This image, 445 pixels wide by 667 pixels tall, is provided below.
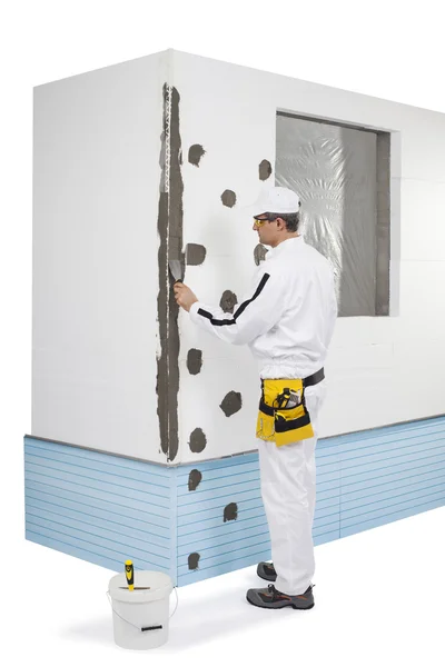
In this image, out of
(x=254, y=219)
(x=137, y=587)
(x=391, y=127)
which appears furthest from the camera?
(x=391, y=127)

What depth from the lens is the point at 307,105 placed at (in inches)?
184

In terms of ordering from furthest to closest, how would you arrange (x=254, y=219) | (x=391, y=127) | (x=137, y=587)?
1. (x=391, y=127)
2. (x=254, y=219)
3. (x=137, y=587)

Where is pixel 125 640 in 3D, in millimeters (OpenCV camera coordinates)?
(-363, 1146, 3613)

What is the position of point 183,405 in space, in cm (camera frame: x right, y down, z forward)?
(-17, 31, 416)

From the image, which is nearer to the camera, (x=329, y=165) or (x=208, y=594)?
(x=208, y=594)

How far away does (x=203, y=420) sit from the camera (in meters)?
4.24

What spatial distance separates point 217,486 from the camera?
4.32 metres

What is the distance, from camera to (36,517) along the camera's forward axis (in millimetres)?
4824

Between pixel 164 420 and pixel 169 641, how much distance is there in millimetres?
920

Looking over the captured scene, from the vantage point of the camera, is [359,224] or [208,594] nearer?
[208,594]

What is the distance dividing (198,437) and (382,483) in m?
1.40

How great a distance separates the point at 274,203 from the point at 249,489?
1325 mm

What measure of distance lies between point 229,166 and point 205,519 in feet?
5.14

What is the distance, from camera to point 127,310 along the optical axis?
427 cm

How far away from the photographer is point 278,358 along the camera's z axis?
4.02 meters

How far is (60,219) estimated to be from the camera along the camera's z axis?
4625 mm

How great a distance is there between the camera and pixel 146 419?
4.21m

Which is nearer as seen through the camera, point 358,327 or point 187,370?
point 187,370

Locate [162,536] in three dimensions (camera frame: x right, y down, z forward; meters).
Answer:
(-0.26, 0.87, 4.17)

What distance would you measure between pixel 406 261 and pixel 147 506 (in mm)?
2042

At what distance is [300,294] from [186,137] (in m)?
0.83

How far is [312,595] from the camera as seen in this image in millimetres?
4051
